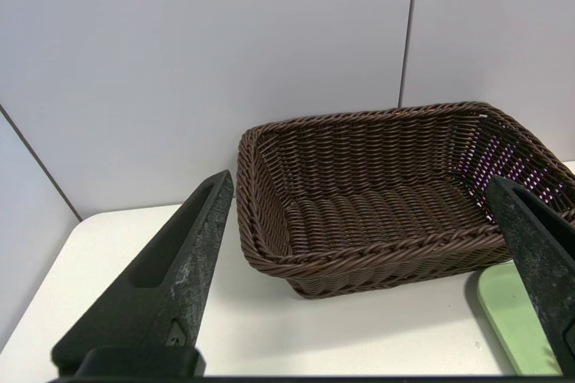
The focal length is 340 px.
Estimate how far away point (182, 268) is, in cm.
7.7
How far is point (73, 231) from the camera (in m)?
0.41
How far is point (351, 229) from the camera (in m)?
0.39
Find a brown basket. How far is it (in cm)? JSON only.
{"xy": [364, 216], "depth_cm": 40.1}
